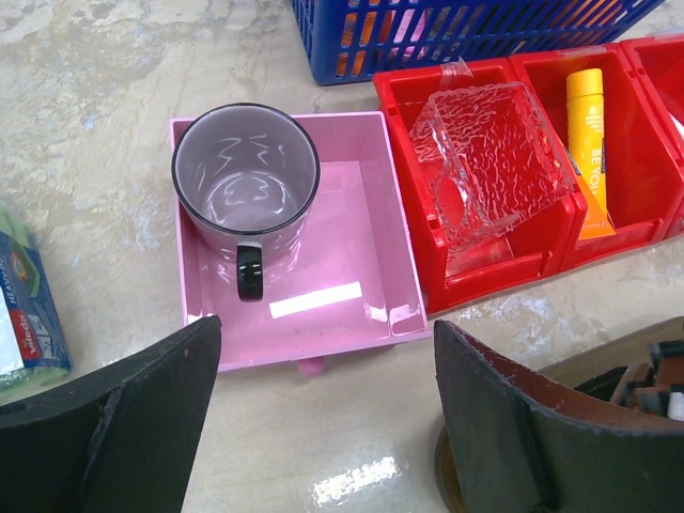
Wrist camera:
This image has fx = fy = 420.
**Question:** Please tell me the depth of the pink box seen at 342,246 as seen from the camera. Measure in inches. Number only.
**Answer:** 13.6

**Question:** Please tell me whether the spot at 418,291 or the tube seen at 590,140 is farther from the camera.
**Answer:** tube seen at 590,140

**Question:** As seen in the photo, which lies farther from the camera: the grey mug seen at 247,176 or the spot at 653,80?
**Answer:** spot at 653,80

